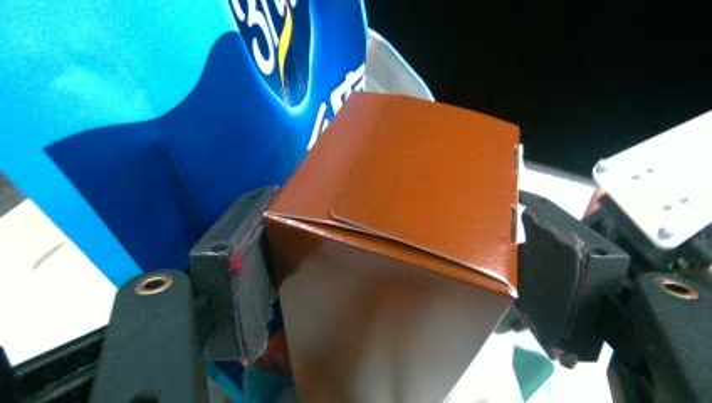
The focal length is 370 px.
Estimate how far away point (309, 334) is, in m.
0.10
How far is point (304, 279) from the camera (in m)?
0.08
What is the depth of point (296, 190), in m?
0.08
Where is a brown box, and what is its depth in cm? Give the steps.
Pixel: (392, 225)
Opposite edges: (270, 246), (515, 249)
Size in pixels = sqrt((515 - 270)**2 + (249 - 246)**2) = 245 px
True size ~ 5.1 cm
Distance from the camera = focal length * true size / size in pixels = 370 * 5.1 / 245 = 7.7 cm
